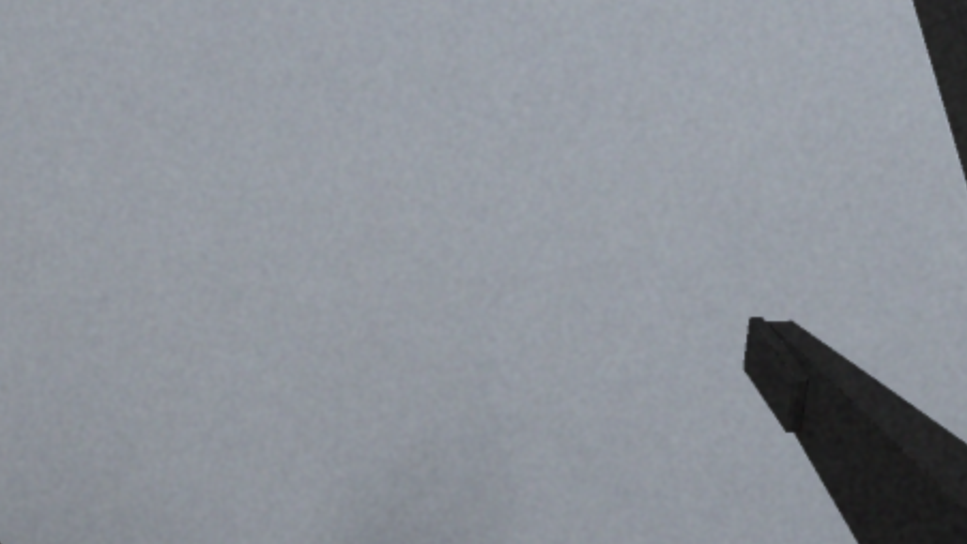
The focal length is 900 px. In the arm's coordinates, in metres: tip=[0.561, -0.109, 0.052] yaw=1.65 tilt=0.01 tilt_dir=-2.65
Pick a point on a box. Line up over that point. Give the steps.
Box: pixel (351, 133)
Going straight down, the gripper lands at: (355, 172)
Gap right in the image ~ 0.000 m
Gap up in the image ~ 0.008 m
Image right, in the arm's axes = (cos(yaw), sin(yaw)) = (cos(1.65), sin(1.65)) = (-0.079, 0.997)
Image up, in the arm's axes = (-sin(yaw), cos(yaw)) = (-0.997, -0.079)
Move = gap right * image right + gap up * image up = 0.000 * (-0.079, 0.997) + 0.008 * (-0.997, -0.079) = (-0.008, -0.001) m
Target = tip + move = (0.561, -0.109) + (-0.008, -0.001) = (0.553, -0.110) m
Length of the move = sqrt((-0.008)**2 + (-0.001)**2) = 0.008 m
Lined up before the move (within 0.02 m)? 0.008 < 0.02, so yes
